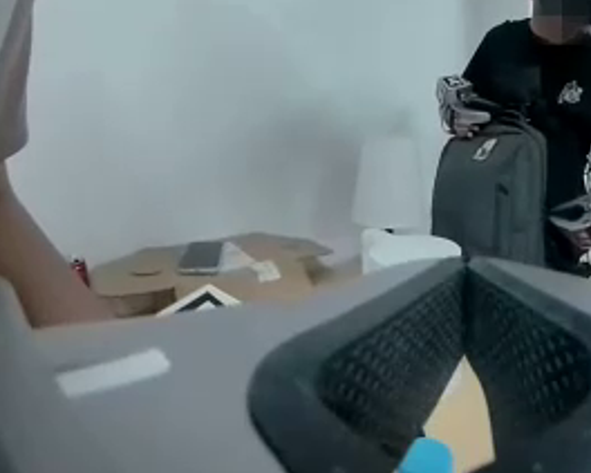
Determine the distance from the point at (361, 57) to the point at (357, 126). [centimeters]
Approximately 21.2 centimeters
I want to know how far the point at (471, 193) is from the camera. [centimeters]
Approximately 70.6 centimeters
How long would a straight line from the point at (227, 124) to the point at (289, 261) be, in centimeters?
Approximately 33.2 centimeters
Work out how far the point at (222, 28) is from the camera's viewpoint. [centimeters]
Approximately 71.8 centimeters
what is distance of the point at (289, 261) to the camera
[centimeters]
Approximately 71.9 centimeters
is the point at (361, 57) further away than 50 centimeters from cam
Yes
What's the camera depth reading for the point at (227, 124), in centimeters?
Approximately 79.5 centimeters
